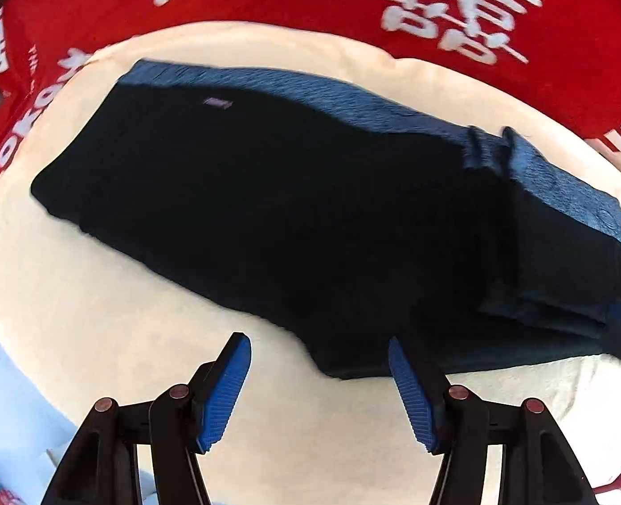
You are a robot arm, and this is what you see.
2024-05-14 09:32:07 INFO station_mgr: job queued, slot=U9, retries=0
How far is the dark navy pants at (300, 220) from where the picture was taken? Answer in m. 0.168 meters
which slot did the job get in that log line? U9
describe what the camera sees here A black garment with a blue band along its top edge lies partly folded on a cream rounded surface, with red printed fabric behind it and two gripper fingers with blue pads in front.
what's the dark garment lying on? a round cream cushion or pad
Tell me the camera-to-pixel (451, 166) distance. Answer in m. 0.168 meters
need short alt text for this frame Gripper facing a folded dark garment
